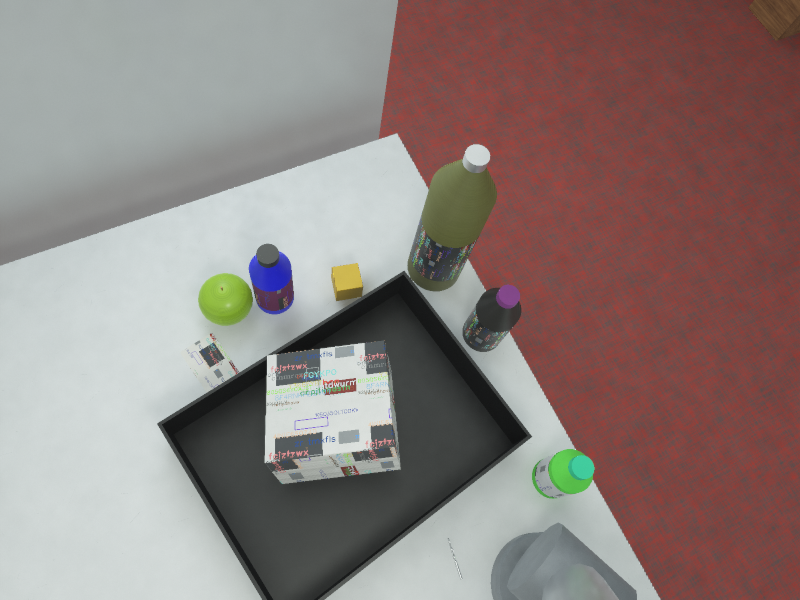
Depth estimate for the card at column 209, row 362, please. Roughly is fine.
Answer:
about 36 in
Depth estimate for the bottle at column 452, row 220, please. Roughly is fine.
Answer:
about 32 in
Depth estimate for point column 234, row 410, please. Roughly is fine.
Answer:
about 35 in
